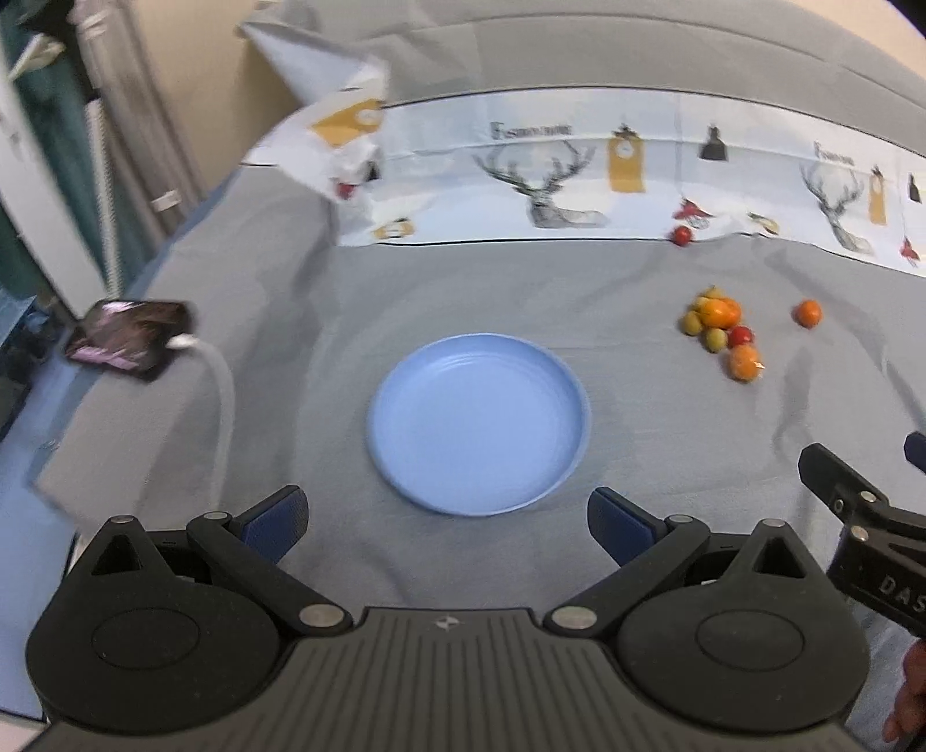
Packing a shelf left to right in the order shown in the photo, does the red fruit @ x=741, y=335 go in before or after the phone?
after
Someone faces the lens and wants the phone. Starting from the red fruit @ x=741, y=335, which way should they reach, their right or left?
right
